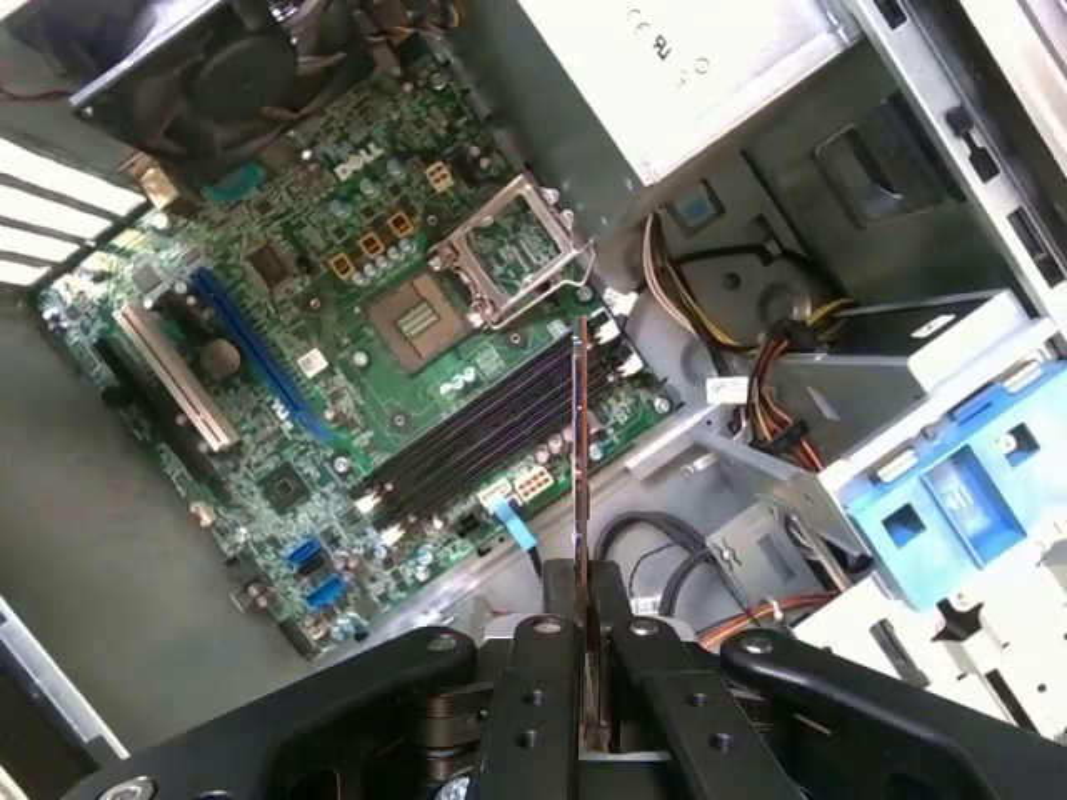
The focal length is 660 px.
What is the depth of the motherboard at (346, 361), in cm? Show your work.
True span ~ 24.8 cm
Edge pixels: (173, 480), (564, 213)
Span in the image = sqrt((564 - 173)**2 + (480 - 213)**2) = 473 px
Depth = focal length * true span / span in the image = 660 * 24.8 / 473 = 34.6 cm
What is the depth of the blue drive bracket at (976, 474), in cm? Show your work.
True span ~ 4.4 cm
Edge pixels: (940, 423), (1023, 540)
Span in the image = sqrt((1023 - 940)**2 + (540 - 423)**2) = 143 px
Depth = focal length * true span / span in the image = 660 * 4.4 / 143 = 20.3 cm
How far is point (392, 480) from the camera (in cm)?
34.6
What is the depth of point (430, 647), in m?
0.110
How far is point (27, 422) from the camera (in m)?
0.291
